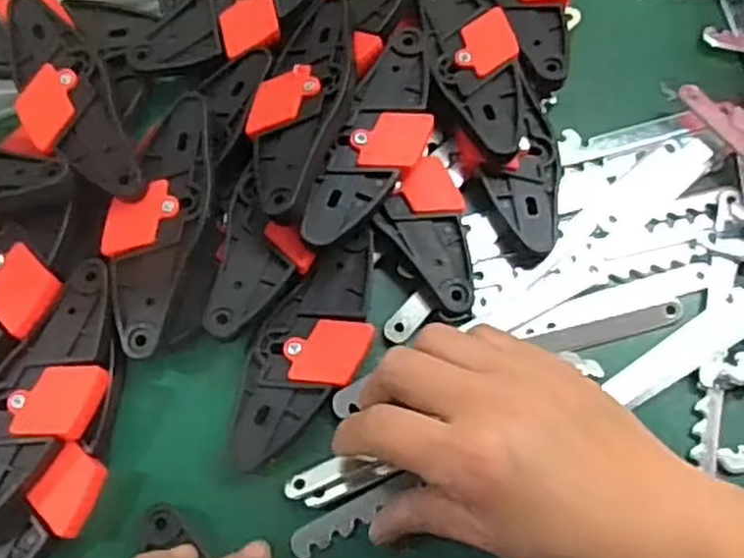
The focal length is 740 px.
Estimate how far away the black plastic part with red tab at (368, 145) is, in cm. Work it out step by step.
Edge pixels: (418, 27), (315, 247)
Actual size ≈ 11.9 cm
Size in the image = √((418 − 315)² + (247 − 27)²) = 243 px
Depth = focal length × actual size / size in the image = 740 × 11.9 / 243 = 36.2 cm
